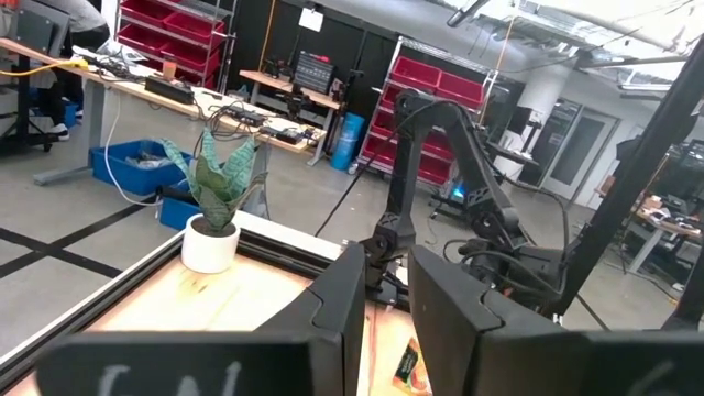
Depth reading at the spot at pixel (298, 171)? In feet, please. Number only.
13.4
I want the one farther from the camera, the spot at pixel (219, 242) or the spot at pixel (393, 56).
spot at pixel (393, 56)
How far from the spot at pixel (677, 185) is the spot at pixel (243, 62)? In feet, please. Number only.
18.9
